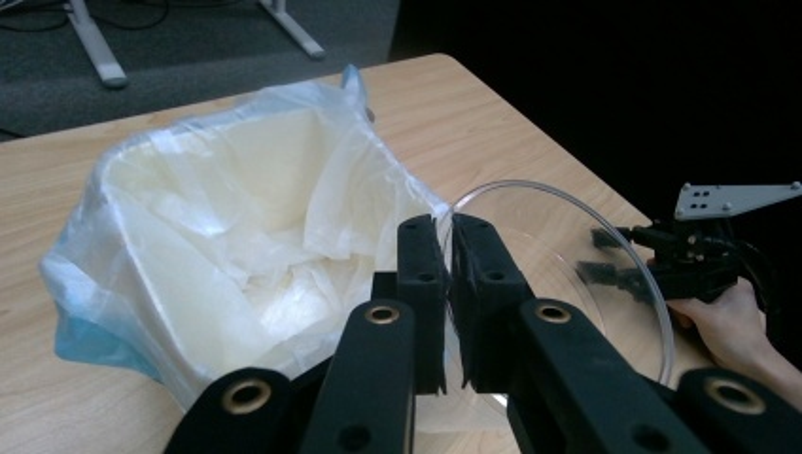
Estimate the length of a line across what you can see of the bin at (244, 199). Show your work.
Actual size ≈ 19.8 cm
Edge pixels: (58, 312), (421, 182)
Size in the image = √((421 - 58)² + (312 - 182)²) = 386 px
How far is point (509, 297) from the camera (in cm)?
7.9
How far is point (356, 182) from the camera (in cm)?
29.9
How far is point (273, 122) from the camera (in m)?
0.272
